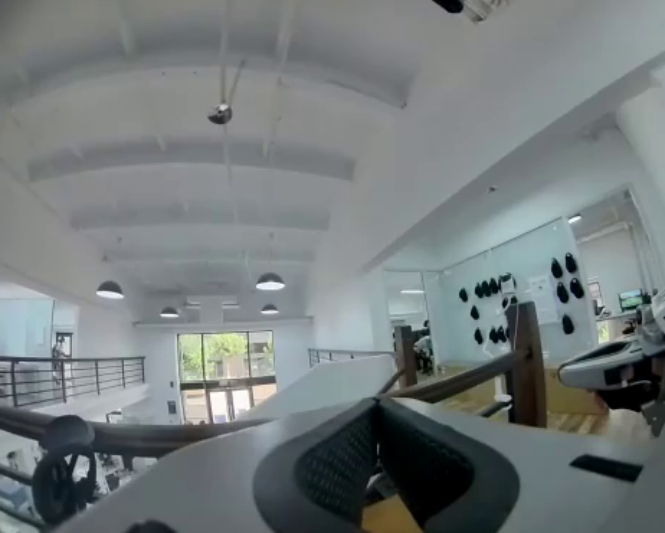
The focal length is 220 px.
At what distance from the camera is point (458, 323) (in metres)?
3.334

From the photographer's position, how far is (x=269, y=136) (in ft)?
8.620

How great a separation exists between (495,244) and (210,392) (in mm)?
7990

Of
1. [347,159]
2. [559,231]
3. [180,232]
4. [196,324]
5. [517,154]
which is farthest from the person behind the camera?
[196,324]

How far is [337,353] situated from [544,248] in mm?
3878

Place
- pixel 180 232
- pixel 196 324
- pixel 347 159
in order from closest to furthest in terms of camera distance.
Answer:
pixel 347 159
pixel 180 232
pixel 196 324

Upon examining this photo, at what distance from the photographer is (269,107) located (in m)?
2.223

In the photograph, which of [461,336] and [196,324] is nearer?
[461,336]

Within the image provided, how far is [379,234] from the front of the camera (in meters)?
2.469

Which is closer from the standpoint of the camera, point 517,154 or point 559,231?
point 517,154

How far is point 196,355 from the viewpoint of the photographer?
5.930 metres

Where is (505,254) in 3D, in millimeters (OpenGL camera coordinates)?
(2510, 247, -2577)

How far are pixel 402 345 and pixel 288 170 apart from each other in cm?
273.3

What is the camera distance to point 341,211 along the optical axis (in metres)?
3.724

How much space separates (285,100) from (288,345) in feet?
18.646

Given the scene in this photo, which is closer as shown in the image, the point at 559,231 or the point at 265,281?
the point at 559,231

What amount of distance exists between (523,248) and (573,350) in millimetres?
1530

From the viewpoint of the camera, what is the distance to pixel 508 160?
101.4 cm

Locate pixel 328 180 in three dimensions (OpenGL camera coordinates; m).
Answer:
(-0.082, 1.380, -3.466)

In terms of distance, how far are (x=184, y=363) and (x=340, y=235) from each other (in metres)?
6.122

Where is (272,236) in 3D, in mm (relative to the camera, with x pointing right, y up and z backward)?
(-1251, 623, -4604)

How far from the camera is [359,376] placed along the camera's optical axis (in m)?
1.947

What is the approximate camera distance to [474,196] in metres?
1.409
